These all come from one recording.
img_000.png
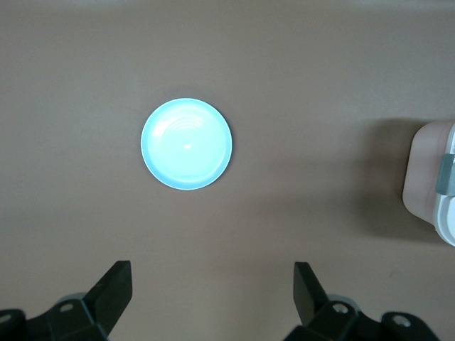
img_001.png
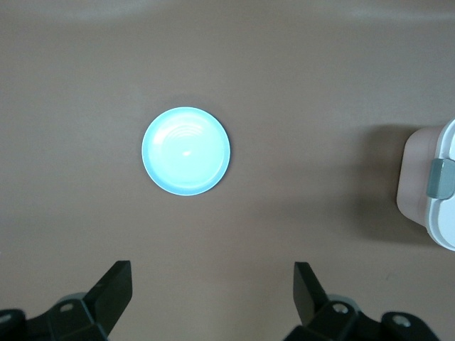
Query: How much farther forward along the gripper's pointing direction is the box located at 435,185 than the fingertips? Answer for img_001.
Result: 11.0 in
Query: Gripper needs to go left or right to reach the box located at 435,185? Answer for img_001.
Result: Right
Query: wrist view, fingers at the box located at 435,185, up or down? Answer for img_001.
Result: Up
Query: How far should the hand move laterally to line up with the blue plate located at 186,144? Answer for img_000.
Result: Left by 3.2 in
